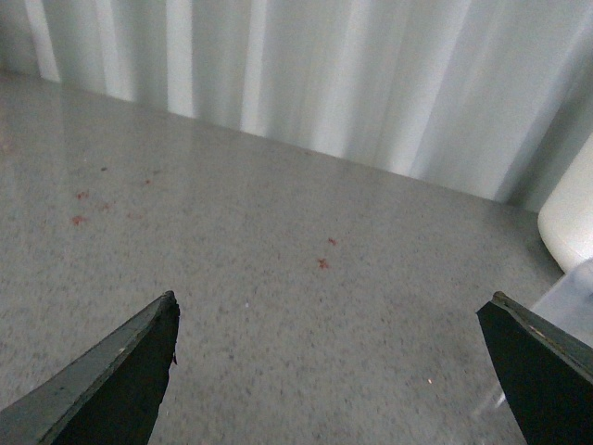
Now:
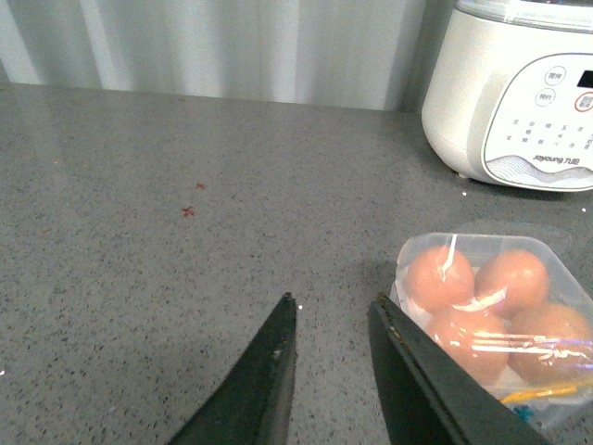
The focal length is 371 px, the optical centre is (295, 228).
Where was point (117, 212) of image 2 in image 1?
[262, 251]
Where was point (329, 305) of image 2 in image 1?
[459, 387]
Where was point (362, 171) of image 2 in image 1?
[477, 260]
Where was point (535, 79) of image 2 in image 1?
out of view
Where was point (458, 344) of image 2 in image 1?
out of view
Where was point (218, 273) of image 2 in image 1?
[355, 329]
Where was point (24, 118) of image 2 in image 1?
[178, 146]
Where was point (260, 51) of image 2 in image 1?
[388, 127]
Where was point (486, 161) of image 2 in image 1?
out of view
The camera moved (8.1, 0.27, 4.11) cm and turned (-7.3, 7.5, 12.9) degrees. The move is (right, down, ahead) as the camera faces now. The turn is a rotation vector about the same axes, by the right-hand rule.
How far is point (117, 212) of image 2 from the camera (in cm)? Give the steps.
In image 1: (262, 251)
Lens distortion: small
Corrected for the turn = (262, 251) rotated by (7.3, -7.5, -12.9) degrees = (213, 216)
Shift in x = 213 - 117 = 96 px
Pixels from centre = 213 - 295 = -82 px
Depth = (focal length · move right - pixels from centre · move ahead) / shift = (371 · 8.1 - (-82) · 4.11) / 96 = (3005.1 - (-337.02)) / 96 = 3342.12 / 96 = 34.8 cm
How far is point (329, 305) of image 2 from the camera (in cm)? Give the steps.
In image 1: (459, 387)
Lens distortion: small
Corrected for the turn = (459, 387) rotated by (7.3, -7.5, -12.9) degrees = (422, 296)
Shift in x = 422 - 329 = 93 px
Pixels from centre = 422 - 295 = 127 px
Depth = (focal length · move right - pixels from centre · move ahead) / shift = (371 · 8.1 - 127 · 4.11) / 93 = (3005.1 - 521.97) / 93 = 2483.13 / 93 = 26.7 cm
